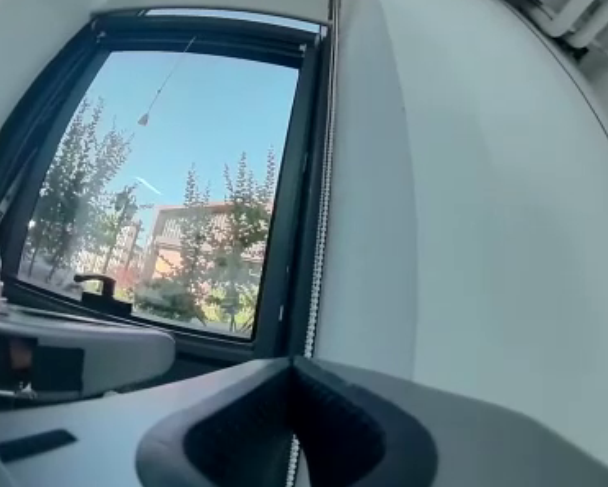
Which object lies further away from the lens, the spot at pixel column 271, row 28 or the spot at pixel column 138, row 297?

The spot at pixel column 271, row 28.

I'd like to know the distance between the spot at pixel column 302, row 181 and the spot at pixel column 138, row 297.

About 397 mm.

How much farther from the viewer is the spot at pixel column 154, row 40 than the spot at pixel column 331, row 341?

About 244 mm.

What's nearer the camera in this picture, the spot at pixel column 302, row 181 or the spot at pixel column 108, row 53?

The spot at pixel column 302, row 181.

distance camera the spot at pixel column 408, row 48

About 213 mm.

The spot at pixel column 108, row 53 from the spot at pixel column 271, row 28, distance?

About 505 mm.

